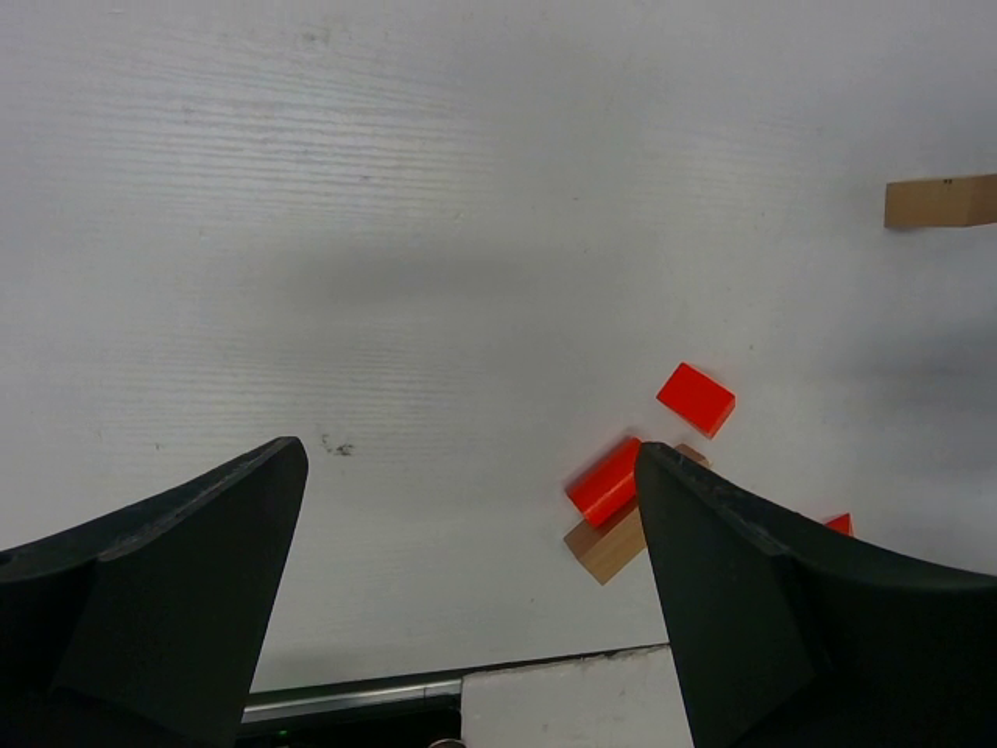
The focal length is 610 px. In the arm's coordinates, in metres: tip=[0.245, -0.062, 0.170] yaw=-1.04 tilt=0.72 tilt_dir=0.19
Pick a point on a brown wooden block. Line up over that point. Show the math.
Brown wooden block: pixel (960, 201)
Where the gripper would land: (391, 351)
Offset right in the image ≈ 0.288 m
Offset up in the image ≈ 0.074 m
Image right, in the arm's axes = (cos(yaw), sin(yaw)) = (cos(-1.04), sin(-1.04)) = (0.506, -0.862)
Image up, in the arm's axes = (-sin(yaw), cos(yaw)) = (0.862, 0.506)
Move = offset right × image right + offset up × image up = 0.288 × (0.506, -0.862) + 0.074 × (0.862, 0.506) = (0.210, -0.211) m
Target = tip + move = (0.245, -0.062) + (0.210, -0.211) = (0.455, -0.273) m
Distance to move = √(0.210² + (-0.211)²) = 0.298 m
Lined up to begin with (within 0.02 m)? 0.298 ≥ 0.02, so no
